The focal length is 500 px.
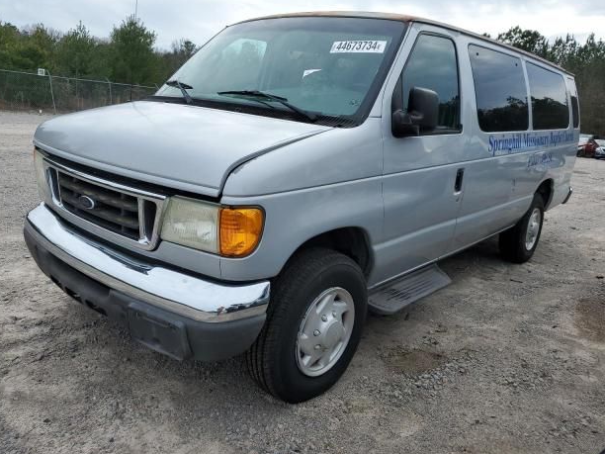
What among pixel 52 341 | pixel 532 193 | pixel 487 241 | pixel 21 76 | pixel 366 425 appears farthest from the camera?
pixel 21 76

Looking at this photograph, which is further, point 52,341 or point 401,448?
point 52,341

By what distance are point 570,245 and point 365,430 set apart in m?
5.26

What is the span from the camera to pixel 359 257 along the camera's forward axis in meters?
3.04

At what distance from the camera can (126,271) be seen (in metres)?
2.37

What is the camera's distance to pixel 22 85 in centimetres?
2459

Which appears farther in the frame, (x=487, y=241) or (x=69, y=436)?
(x=487, y=241)

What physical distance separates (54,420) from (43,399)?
201 millimetres

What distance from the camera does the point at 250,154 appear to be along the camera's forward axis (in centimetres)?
223

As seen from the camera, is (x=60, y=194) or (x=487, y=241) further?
(x=487, y=241)

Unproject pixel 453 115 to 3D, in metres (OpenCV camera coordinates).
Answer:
(1.08, -0.80, 3.59)

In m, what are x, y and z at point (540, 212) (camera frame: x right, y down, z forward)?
(2.70, -0.17, 5.69)

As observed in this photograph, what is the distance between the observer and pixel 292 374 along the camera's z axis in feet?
8.60

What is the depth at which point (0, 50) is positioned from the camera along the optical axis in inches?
1367

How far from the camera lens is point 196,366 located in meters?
3.07

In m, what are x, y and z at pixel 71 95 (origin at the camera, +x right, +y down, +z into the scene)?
(-11.76, -6.70, 25.68)

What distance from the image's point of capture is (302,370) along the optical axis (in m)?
2.71

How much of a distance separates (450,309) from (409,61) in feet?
7.08

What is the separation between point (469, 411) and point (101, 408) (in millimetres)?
2016

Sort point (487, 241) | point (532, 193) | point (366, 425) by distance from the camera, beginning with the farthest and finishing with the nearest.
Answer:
point (487, 241), point (532, 193), point (366, 425)

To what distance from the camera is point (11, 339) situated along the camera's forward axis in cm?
316

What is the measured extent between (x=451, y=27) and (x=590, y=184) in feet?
39.7

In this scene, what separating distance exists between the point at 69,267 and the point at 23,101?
1037 inches
